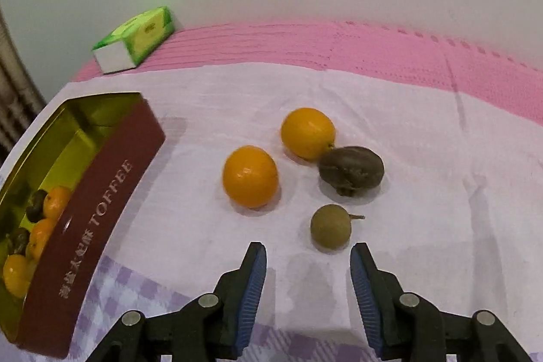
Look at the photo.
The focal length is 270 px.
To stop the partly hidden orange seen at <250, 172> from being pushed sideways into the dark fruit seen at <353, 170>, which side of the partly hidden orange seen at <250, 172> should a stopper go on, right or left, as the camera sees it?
right
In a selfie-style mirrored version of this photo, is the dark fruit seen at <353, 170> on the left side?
yes
